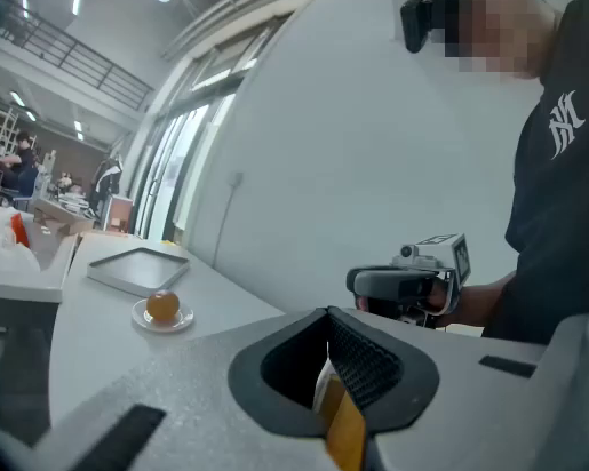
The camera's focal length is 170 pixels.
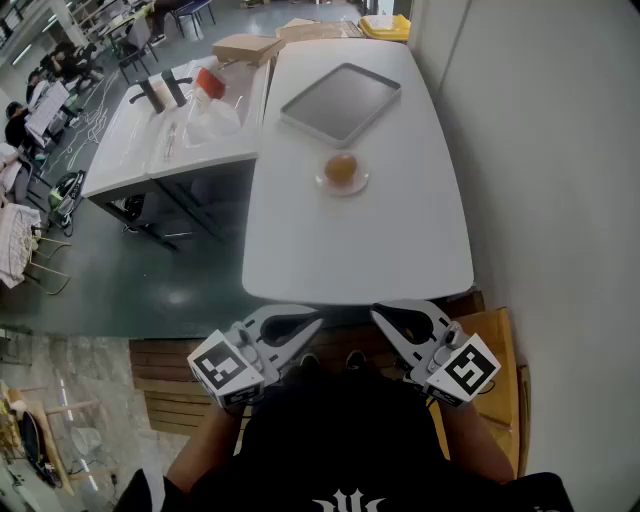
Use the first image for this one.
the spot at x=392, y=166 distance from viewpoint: 0.600 meters
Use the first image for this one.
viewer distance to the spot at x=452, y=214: 0.480 meters
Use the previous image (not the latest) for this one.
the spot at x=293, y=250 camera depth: 0.788 meters
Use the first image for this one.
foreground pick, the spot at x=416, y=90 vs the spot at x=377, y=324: The spot at x=377, y=324
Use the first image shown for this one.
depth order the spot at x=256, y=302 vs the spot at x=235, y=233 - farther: The spot at x=235, y=233
